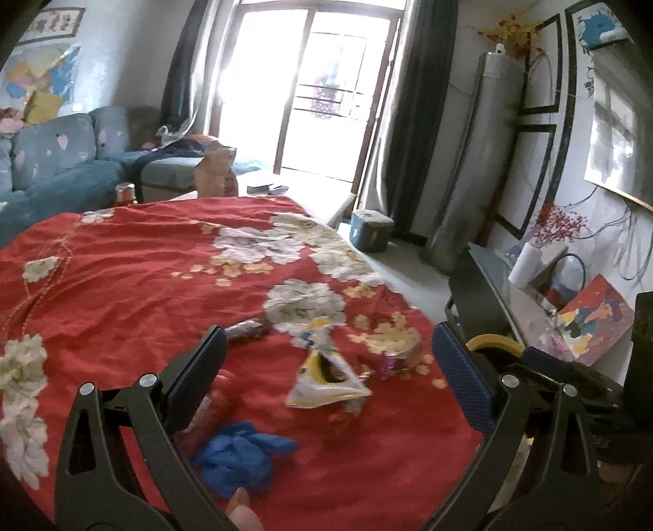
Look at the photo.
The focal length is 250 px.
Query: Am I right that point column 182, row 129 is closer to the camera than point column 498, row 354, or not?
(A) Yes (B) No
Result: B
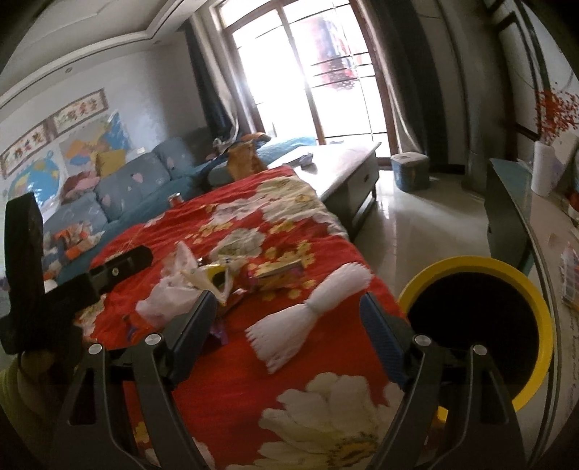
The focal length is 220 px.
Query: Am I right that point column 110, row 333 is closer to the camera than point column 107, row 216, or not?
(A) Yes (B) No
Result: A
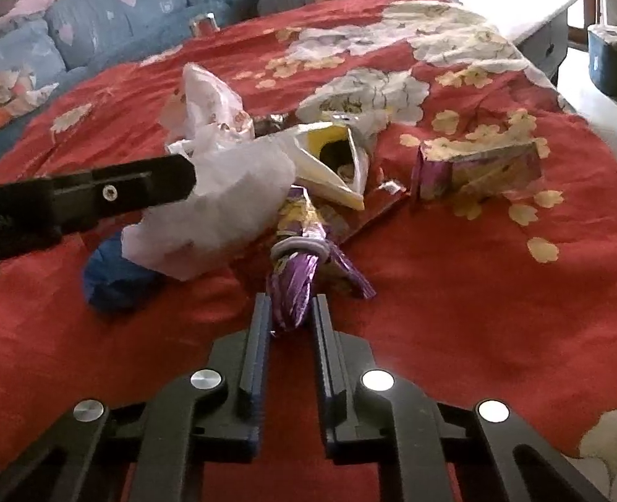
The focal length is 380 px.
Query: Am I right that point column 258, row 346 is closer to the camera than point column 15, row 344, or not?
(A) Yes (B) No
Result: A
